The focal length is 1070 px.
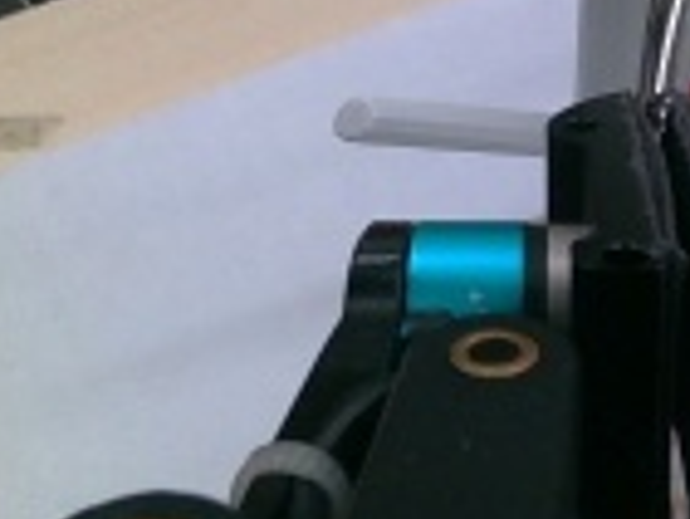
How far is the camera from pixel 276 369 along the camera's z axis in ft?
0.86

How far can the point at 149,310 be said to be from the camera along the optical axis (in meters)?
0.28

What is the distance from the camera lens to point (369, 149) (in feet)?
0.97

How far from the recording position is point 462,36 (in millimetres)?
312

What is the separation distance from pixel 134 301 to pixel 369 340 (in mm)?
202

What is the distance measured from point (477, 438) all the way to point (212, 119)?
0.828 ft

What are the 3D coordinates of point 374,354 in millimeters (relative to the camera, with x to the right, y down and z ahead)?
(3, 7, 82)

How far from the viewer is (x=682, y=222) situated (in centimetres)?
8.8

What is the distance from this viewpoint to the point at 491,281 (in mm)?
84

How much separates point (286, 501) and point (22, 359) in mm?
220

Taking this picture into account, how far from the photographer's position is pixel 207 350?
26.9cm

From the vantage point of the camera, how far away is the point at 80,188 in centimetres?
30.1

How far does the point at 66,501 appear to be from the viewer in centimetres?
25.4

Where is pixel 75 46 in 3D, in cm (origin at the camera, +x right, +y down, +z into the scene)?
(-8.3, -6.8, 35.1)

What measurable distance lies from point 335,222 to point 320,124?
3.3 centimetres

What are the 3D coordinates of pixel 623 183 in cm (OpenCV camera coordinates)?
(2.4, -0.6, 9.0)

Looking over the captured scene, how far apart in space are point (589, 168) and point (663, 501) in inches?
1.18
